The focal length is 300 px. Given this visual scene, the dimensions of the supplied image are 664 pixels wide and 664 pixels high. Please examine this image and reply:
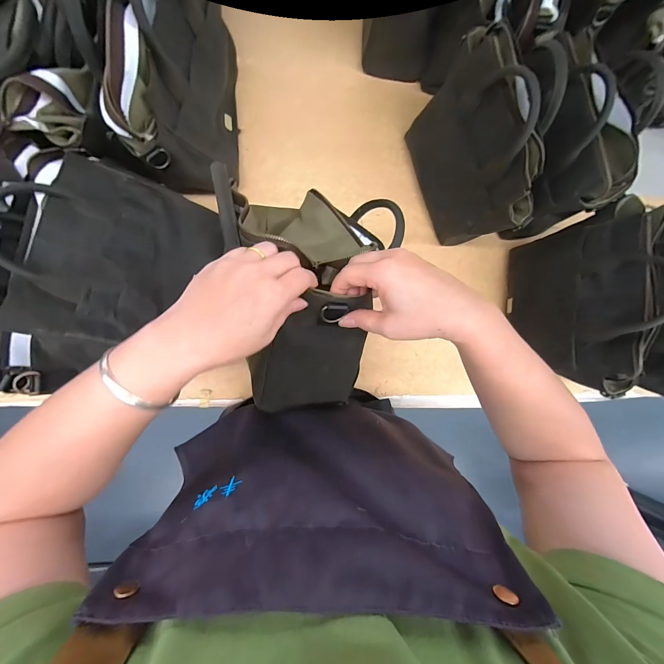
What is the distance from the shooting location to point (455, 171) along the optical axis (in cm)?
51.4

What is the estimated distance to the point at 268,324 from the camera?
0.238m

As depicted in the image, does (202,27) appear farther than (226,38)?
No

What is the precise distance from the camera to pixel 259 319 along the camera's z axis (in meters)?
0.229

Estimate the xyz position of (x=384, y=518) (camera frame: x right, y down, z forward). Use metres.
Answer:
(0.034, 0.122, 0.199)

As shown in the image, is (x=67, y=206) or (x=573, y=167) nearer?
(x=67, y=206)

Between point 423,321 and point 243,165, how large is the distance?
0.501m

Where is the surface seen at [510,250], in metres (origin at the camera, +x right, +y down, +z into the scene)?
(0.354, -0.162, 0.601)

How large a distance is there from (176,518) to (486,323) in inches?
10.84

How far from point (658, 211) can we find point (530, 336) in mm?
237

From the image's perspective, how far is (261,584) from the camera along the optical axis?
0.528 feet

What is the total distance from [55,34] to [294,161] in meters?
0.342

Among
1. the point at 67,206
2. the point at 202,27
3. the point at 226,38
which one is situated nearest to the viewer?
the point at 67,206

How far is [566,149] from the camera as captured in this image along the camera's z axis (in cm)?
44.2

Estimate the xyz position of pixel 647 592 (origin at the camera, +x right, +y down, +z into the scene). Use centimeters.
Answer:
(17.6, 14.6, 16.9)

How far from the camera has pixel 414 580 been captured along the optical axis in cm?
16.2

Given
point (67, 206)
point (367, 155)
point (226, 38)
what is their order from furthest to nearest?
point (367, 155) → point (226, 38) → point (67, 206)

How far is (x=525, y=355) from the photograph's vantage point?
249 mm

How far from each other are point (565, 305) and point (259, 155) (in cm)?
59.3

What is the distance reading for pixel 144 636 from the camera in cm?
15.9

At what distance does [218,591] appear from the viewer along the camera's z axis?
0.160 m

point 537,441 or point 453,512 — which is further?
point 537,441

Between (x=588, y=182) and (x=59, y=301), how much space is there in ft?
2.401
